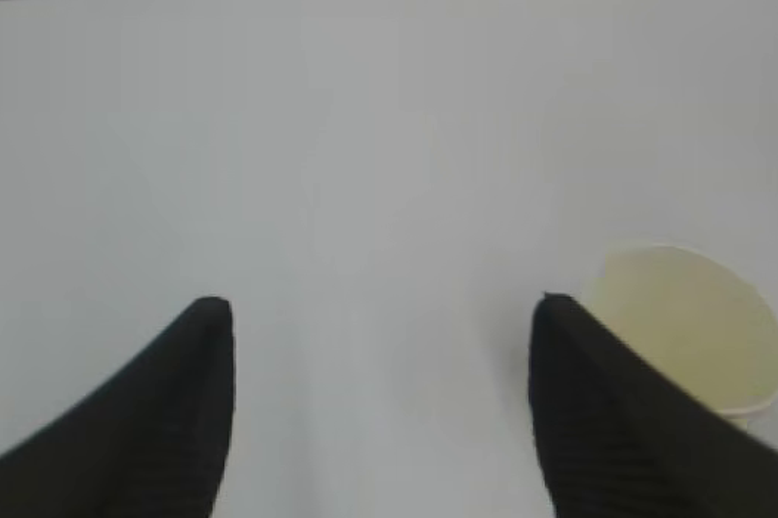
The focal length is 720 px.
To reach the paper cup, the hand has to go right.
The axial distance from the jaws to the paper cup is 14.8 cm.
